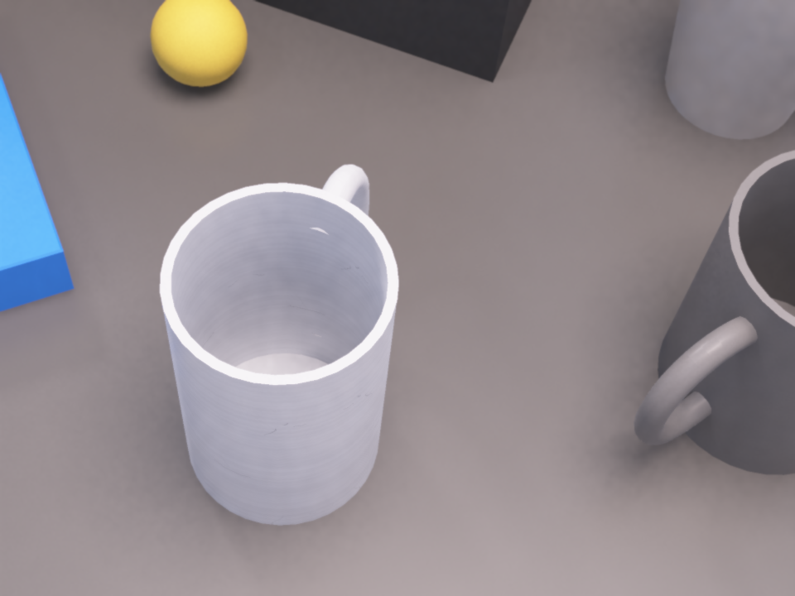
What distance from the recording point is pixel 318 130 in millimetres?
535

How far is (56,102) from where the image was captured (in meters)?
0.533

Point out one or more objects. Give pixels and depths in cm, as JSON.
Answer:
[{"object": "ball", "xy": [199, 40], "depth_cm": 51.1}]

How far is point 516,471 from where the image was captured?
1.509ft

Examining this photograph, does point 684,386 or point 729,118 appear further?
point 729,118

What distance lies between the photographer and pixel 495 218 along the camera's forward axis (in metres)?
0.517

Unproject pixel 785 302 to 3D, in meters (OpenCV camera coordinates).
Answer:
(0.152, 0.002, 0.501)

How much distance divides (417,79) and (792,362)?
0.222 m

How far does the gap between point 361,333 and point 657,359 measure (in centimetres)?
12.5

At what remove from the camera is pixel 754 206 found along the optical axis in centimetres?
44.0

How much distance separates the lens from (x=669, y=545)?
449 millimetres

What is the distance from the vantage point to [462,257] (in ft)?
1.661

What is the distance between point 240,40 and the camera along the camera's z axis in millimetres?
523

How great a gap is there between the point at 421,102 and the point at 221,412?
21.6cm

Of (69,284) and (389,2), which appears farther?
(389,2)

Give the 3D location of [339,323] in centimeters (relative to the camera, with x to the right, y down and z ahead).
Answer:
(-2.0, 0.9, 44.3)

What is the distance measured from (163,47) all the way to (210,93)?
0.033 meters

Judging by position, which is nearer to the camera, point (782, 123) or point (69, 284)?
point (69, 284)
